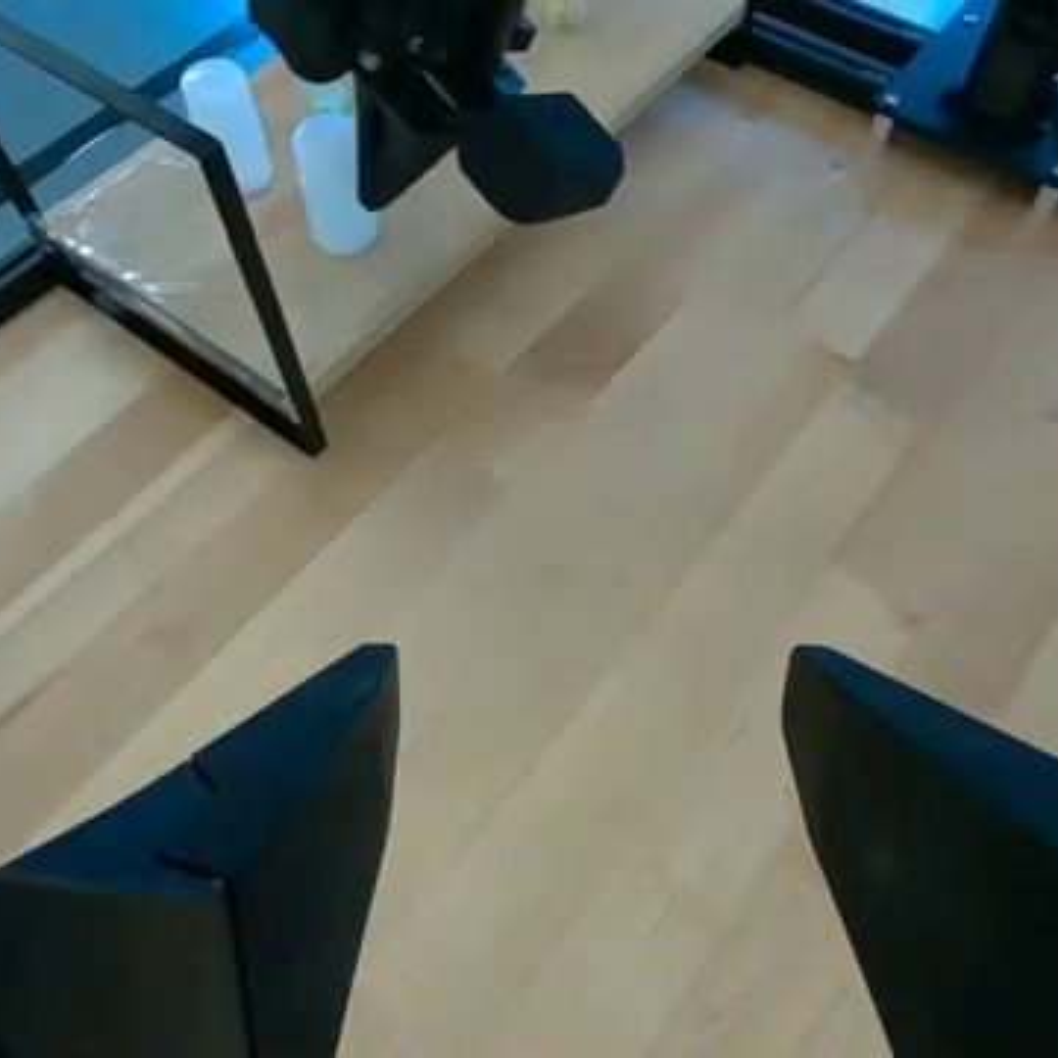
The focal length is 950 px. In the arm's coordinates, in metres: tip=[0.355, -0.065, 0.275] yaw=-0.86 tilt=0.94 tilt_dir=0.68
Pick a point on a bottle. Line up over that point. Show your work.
Bottle: pixel (216, 89)
Where the gripper would land: (499, 1020)
Error right in the image ≈ -0.145 m
Error up in the image ≈ 0.391 m
Image right, in the arm's axes = (cos(yaw), sin(yaw)) = (cos(-0.86), sin(-0.86)) = (0.652, -0.758)
Image up, in the arm's axes = (-sin(yaw), cos(yaw)) = (0.758, 0.652)
Move = error right × image right + error up × image up = -0.145 × (0.652, -0.758) + 0.391 × (0.758, 0.652) = (0.202, 0.365) m
New position = tip + move = (0.355, -0.065) + (0.202, 0.365) = (0.557, 0.300) m
Distance to move = √(0.202² + 0.365²) = 0.417 m
Already lined up (within 0.02 m)? 0.417 ≥ 0.02, so no
